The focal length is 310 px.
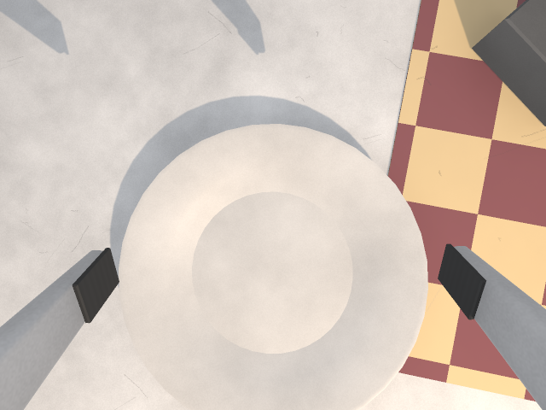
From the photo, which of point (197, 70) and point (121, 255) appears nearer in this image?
point (121, 255)

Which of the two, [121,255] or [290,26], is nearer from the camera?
[121,255]

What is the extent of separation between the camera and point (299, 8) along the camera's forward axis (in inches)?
8.69

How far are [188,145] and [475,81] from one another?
0.669ft

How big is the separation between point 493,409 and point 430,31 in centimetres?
26.1

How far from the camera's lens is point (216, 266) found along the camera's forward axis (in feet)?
0.705

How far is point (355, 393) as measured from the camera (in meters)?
0.194

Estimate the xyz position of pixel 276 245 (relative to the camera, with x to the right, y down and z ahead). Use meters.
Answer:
(0.003, 0.028, 0.213)

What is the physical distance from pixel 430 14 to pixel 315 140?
0.124 meters

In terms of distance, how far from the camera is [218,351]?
21.0 centimetres

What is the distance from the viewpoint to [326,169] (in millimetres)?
203

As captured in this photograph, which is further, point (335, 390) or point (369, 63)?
point (369, 63)

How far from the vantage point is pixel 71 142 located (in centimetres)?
22.6

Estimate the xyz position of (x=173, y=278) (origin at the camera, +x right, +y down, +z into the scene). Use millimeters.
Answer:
(-67, 49, 211)

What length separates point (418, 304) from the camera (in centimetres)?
19.2

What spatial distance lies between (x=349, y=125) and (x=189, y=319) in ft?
0.566

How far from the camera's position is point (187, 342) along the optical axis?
0.681 feet
